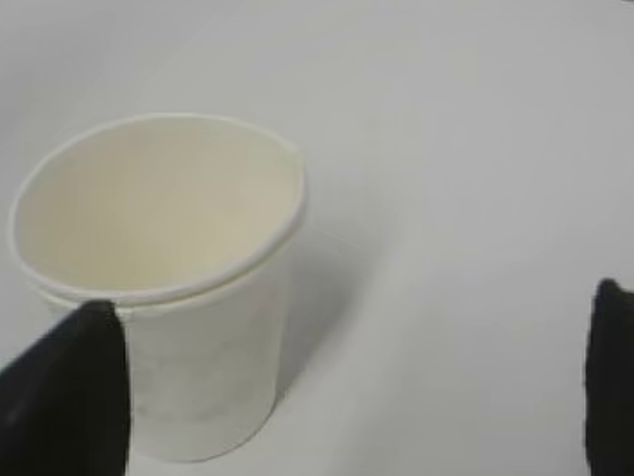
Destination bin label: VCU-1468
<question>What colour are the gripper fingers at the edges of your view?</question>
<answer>Black</answer>
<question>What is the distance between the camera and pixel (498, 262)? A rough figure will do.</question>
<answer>336 millimeters.</answer>
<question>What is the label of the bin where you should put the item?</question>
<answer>VCU-1468</answer>
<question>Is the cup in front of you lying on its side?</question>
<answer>No, the cup is standing upright.</answer>
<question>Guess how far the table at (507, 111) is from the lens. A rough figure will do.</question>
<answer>403 millimeters.</answer>
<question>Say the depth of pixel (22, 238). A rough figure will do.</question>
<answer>225 millimeters.</answer>
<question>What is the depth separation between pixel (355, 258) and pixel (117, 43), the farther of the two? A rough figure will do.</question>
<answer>102 millimeters.</answer>
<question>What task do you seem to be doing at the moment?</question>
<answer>I seem to be reaching for a paper cup, perhaps to pick it up or stack it.</answer>
